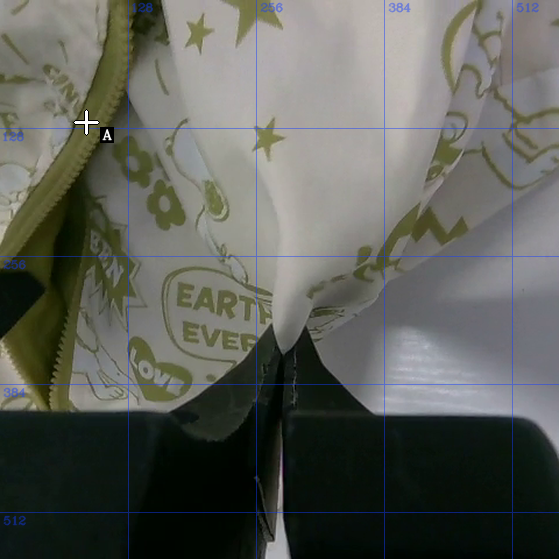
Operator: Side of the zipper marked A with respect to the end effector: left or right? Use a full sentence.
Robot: The side of the gripper that the zipper marked A is on is the left.
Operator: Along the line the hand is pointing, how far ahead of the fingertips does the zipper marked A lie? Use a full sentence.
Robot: The forward distance from the fingertips along the gripper's pointing direction to the zipper marked A is 4.4 cm.
